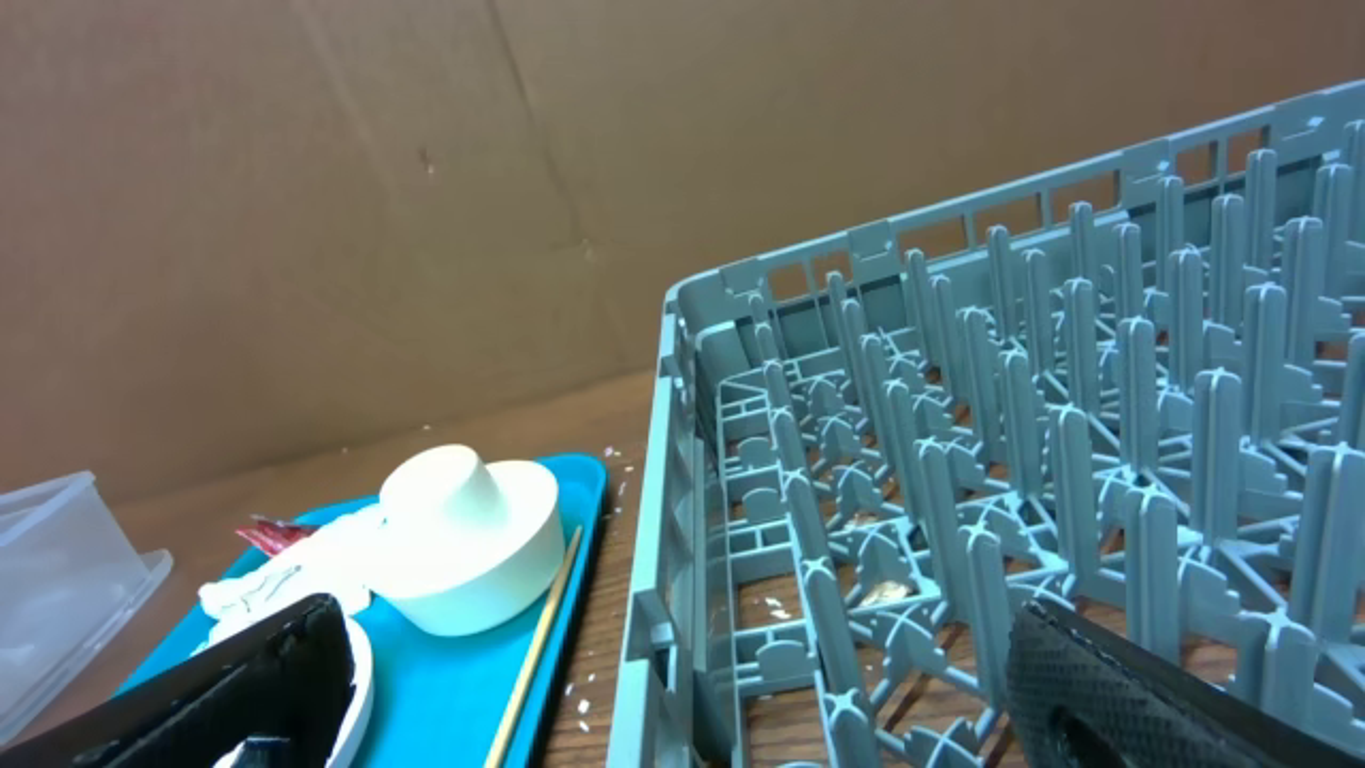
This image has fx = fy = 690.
Prompt: The upturned bowl is how far from the camera? Report lengths in cm. Format: JSON
Response: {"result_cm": 37.2}

Prompt: The upturned bowl: how wide? Report lengths in cm. Format: JSON
Response: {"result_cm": 10.5}

Prompt: what is distance of the stick to the camera
Report lengths in cm. Format: JSON
Response: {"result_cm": 37.0}

